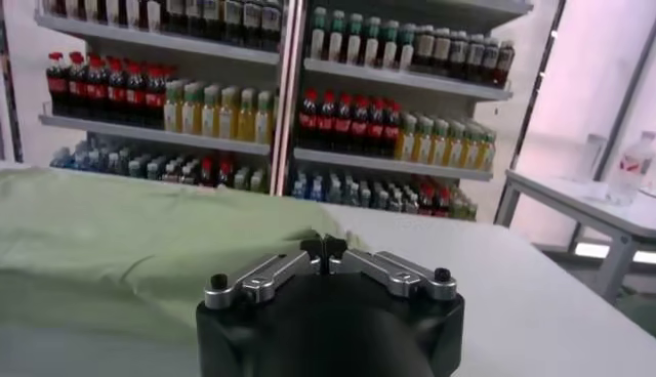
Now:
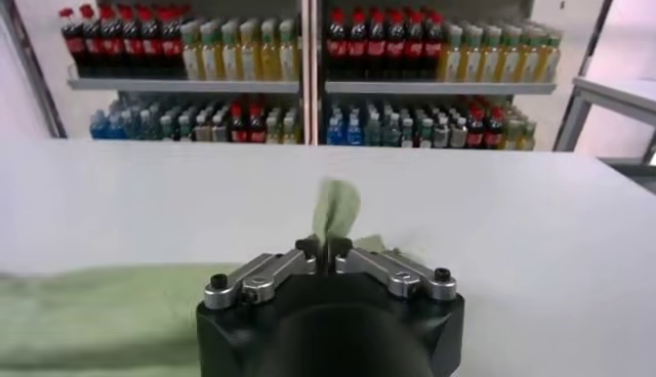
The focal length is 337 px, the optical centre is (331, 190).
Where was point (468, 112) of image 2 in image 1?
[420, 190]
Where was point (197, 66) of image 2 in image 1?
[175, 119]
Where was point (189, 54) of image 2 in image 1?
[169, 108]
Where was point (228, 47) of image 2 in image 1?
[207, 107]
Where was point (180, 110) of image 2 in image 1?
[150, 157]
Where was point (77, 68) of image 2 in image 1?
[52, 105]
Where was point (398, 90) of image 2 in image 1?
[359, 163]
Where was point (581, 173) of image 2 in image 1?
[501, 243]
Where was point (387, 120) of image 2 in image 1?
[348, 189]
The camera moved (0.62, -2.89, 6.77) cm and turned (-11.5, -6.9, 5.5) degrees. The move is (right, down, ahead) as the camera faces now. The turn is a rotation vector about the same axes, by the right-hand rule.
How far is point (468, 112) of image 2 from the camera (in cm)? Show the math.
Match in image 1: (420, 190)
Lens distortion: small
Without the rotation = (420, 190) rotated by (11.5, 6.9, -5.5) degrees = (464, 109)
Disparity in x = 464 − 468 = -4 px, too small to triangulate
Depth ≈ 138.1 cm
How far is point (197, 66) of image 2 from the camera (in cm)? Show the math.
Match in image 1: (175, 119)
Lens distortion: small
Without the rotation = (175, 119) rotated by (11.5, 6.9, -5.5) degrees = (205, 64)
Disparity in x = 205 − 197 = 8 px, too small to triangulate
Depth ≈ 125.0 cm
